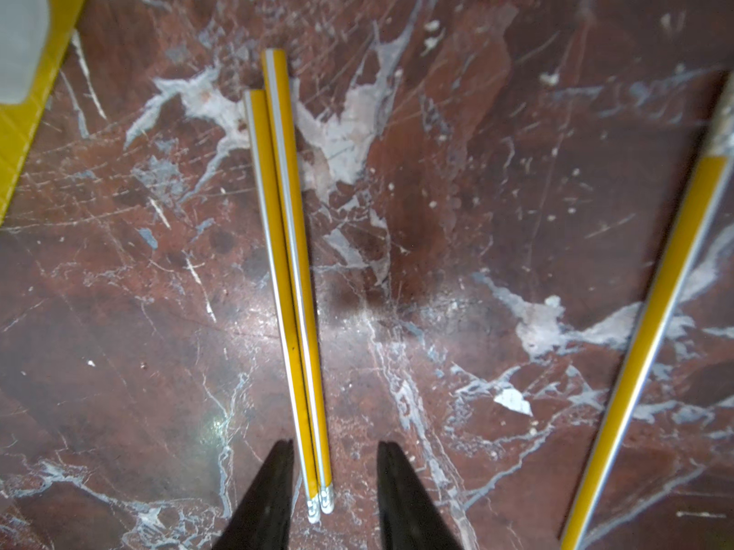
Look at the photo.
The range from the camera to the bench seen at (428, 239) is 4.3 in.
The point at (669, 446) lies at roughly 5.5 in from the camera.
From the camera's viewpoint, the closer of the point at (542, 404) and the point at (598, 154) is the point at (598, 154).
